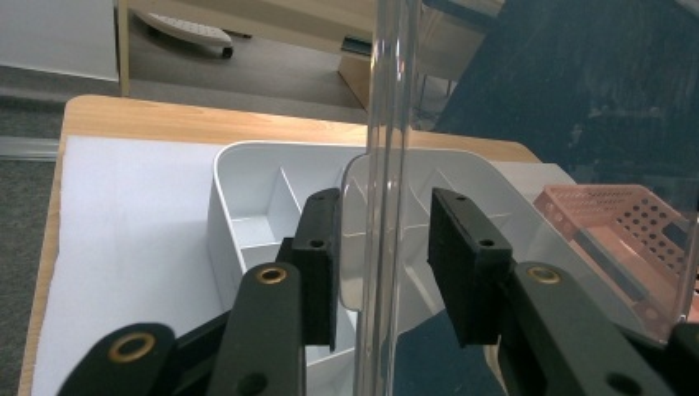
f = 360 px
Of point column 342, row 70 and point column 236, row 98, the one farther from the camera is point column 342, row 70.
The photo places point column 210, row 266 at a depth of 26.8 centimetres.
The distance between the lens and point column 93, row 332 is 20.9 centimetres.
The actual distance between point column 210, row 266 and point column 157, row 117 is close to 21.7 centimetres.
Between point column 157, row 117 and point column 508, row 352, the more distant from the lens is point column 157, row 117.
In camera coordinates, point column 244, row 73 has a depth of 173.2 centimetres.
